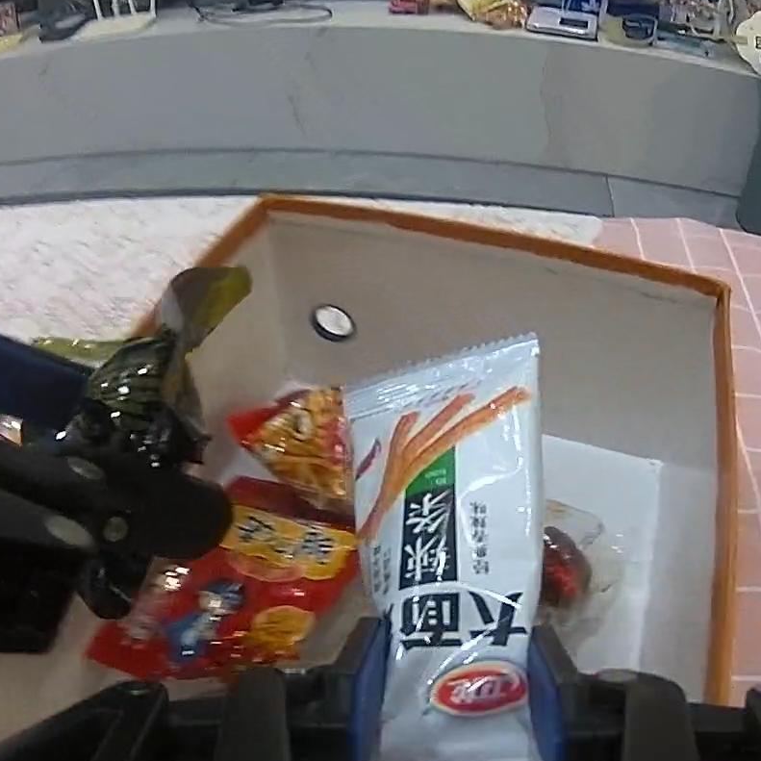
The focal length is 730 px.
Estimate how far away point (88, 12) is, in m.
1.336
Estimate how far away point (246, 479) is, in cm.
31.2
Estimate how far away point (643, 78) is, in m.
1.251
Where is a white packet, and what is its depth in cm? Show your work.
Pixel: (445, 435)
Opposite edges: (363, 580), (540, 569)
Span in pixels = sqrt((540 - 363)**2 + (580 - 569)**2) = 177 px
Physical span ~ 3.8 cm
Distance from the camera = focal length * physical span / span in pixels = 730 * 3.8 / 177 = 15.7 cm
